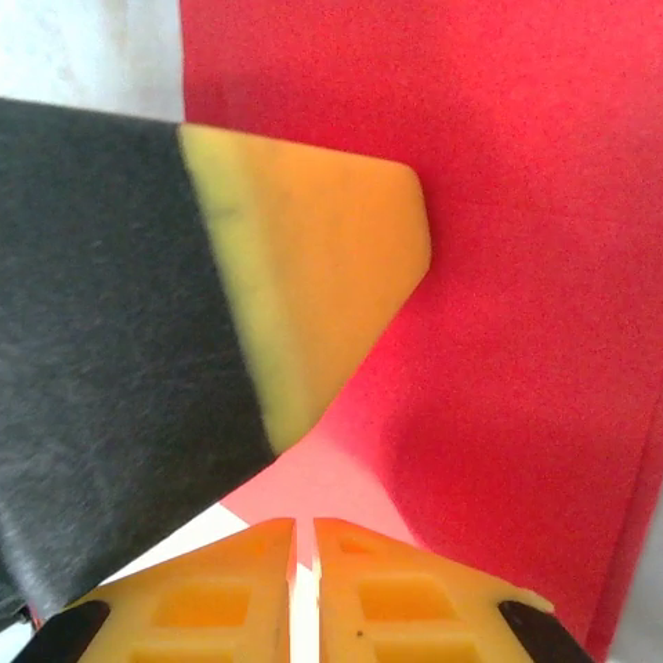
the red paper sheet at [571, 131] offset from fingertips	right 3.1cm; up 6.7cm; back 0.1cm
